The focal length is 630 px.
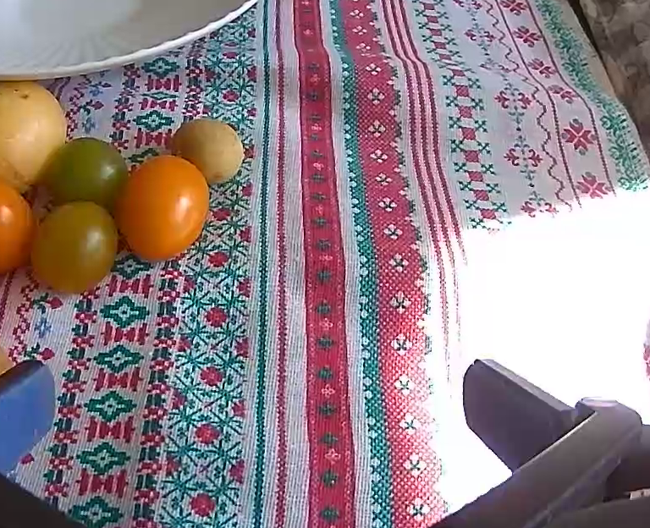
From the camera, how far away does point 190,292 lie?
0.695ft

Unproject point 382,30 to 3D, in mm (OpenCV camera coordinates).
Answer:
(31, -118, 307)

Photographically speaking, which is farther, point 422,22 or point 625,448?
point 422,22

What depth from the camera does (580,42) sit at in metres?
0.326

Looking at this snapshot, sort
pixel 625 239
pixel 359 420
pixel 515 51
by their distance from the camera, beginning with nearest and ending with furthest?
pixel 359 420
pixel 625 239
pixel 515 51

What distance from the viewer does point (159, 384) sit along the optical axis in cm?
19.1

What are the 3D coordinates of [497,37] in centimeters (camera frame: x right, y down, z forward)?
(9.6, -12.0, 31.8)

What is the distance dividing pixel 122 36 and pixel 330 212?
0.135 metres

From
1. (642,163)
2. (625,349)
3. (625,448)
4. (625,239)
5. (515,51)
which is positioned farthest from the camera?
(515,51)

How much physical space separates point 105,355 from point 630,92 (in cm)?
30.7

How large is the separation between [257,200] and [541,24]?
0.213m

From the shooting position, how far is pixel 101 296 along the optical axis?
0.209 meters

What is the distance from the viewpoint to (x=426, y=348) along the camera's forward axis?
21.6 cm

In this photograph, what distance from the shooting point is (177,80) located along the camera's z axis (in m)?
0.268

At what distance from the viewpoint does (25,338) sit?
196 millimetres

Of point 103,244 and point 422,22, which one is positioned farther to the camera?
point 422,22

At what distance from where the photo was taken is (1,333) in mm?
195

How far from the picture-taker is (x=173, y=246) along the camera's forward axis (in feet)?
0.682

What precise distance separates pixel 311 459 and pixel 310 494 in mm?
12

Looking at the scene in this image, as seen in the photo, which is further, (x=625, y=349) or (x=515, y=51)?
(x=515, y=51)

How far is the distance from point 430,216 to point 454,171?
33mm

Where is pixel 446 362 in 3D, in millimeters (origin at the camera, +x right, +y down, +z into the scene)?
(42, 34, 213)

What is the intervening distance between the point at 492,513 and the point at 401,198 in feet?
0.621
